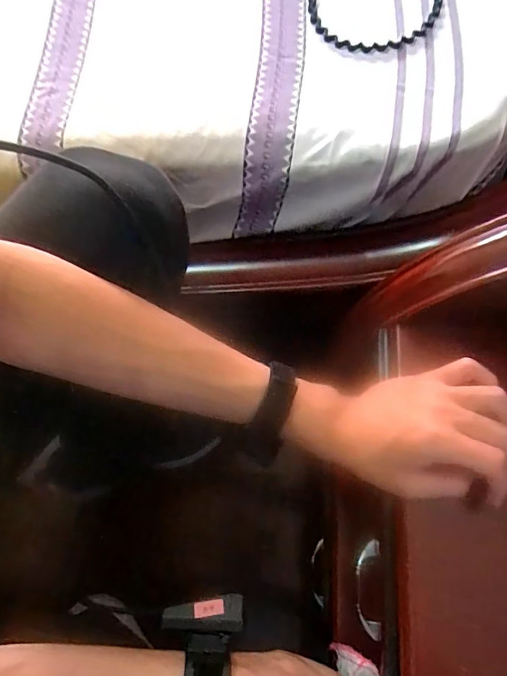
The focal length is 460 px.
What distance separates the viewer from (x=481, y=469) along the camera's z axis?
29.0 centimetres

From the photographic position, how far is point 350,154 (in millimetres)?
422

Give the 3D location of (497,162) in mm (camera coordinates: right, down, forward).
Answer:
(227, -154, 458)

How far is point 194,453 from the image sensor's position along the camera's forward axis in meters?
0.682

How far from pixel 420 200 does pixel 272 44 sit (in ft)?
0.647

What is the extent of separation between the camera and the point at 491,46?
91.9cm

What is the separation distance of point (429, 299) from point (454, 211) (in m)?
0.145

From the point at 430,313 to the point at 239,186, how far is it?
0.685ft

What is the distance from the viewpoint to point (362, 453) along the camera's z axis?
0.328 meters

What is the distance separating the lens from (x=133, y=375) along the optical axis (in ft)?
1.008

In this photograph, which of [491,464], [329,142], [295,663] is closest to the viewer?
[491,464]

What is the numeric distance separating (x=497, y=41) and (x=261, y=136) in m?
0.709

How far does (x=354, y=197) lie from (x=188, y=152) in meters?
0.156

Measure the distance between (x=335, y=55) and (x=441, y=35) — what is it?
9.8 cm

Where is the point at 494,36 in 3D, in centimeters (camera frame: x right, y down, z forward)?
(42.1, -50.4, 90.0)

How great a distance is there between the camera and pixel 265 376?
0.340m

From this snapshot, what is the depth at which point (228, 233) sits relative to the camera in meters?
0.507

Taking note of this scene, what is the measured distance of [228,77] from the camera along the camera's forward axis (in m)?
0.674

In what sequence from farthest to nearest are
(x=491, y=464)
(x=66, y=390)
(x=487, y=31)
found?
(x=487, y=31), (x=66, y=390), (x=491, y=464)

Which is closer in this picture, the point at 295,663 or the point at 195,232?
the point at 295,663

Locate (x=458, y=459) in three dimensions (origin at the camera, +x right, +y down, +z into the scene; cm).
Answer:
(13.8, 8.4, 29.3)

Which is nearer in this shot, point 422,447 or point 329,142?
point 422,447

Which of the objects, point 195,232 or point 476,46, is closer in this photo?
point 195,232
